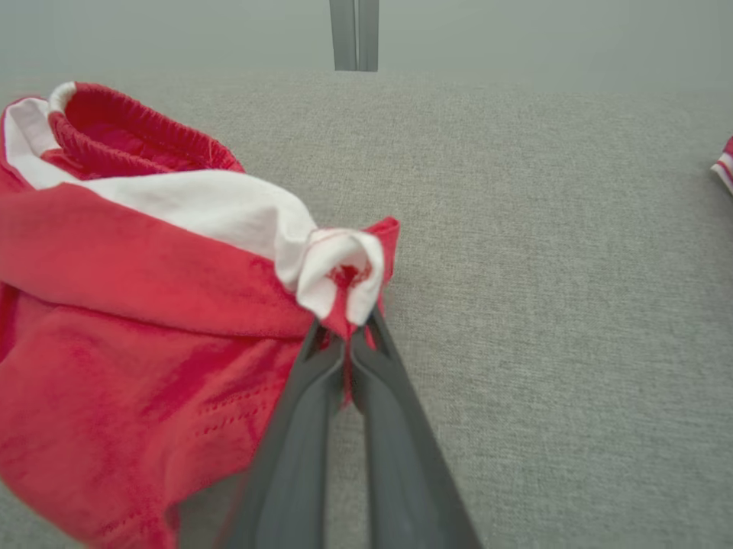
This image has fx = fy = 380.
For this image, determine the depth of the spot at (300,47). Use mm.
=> 627 mm
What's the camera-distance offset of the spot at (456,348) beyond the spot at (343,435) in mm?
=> 23 mm
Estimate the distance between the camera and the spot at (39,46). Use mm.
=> 687 mm
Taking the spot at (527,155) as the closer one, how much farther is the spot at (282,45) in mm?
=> 375 mm
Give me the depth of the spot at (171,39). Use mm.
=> 644 mm
